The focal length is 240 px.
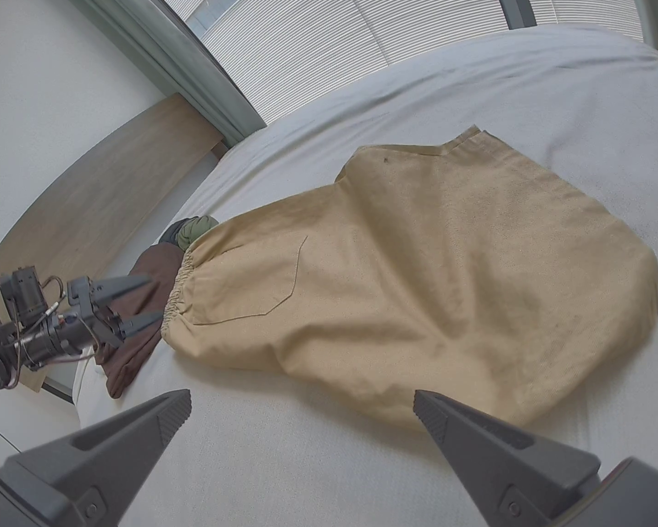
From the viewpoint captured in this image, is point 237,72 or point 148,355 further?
point 237,72

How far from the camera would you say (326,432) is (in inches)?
5.45

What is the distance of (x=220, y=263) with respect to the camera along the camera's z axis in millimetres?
270

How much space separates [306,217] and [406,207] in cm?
12.7

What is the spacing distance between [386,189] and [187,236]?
44.1 cm

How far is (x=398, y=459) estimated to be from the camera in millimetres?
109

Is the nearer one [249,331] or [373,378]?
[373,378]

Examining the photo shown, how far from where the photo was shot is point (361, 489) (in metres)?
0.10

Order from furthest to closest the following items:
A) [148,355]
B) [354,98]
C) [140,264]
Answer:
[354,98] > [140,264] > [148,355]

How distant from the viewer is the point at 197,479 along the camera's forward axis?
14.1 cm

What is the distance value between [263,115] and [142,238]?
36.97 inches

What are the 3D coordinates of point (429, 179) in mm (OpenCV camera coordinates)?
(98, -81, 218)

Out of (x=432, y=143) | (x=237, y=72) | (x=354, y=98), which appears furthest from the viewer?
(x=237, y=72)

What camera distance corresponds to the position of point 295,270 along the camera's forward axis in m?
0.22

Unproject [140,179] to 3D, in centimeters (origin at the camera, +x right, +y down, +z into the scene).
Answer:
(-81.3, -38.4, 82.3)

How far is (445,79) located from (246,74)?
1.11 m

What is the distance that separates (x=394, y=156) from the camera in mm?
230

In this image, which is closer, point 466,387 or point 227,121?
point 466,387

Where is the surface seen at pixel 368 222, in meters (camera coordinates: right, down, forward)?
(0.038, -0.039, 0.228)

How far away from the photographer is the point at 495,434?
0.05 m

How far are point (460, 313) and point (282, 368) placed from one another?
133 mm

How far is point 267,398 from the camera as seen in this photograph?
17.5 centimetres

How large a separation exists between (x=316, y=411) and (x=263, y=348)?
0.198 ft
